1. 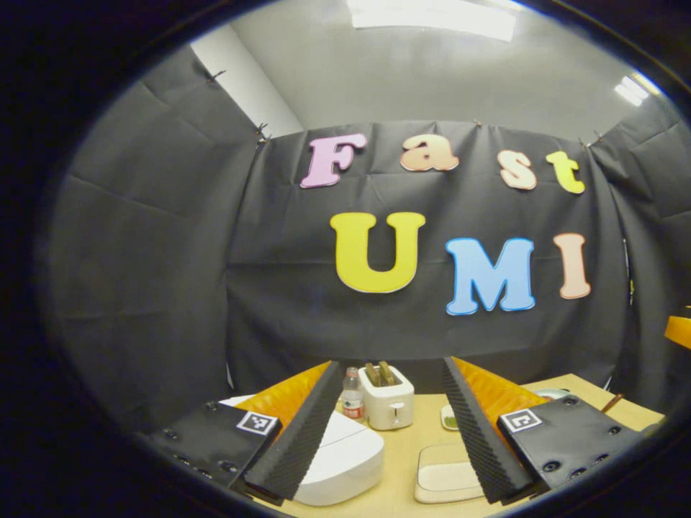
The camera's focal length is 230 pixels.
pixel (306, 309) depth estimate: 880 mm
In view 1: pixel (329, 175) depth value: 994 mm
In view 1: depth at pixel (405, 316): 779 mm
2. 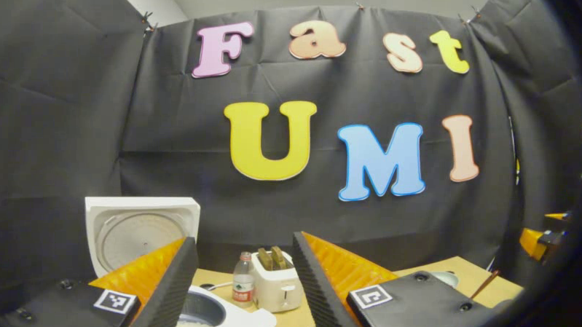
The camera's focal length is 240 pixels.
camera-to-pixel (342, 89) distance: 901 mm
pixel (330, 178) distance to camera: 861 mm
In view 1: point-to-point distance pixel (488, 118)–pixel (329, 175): 2427 mm
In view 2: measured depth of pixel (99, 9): 553 mm
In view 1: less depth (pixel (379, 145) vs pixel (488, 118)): pixel (379, 145)
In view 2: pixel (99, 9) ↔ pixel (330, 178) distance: 1345 mm
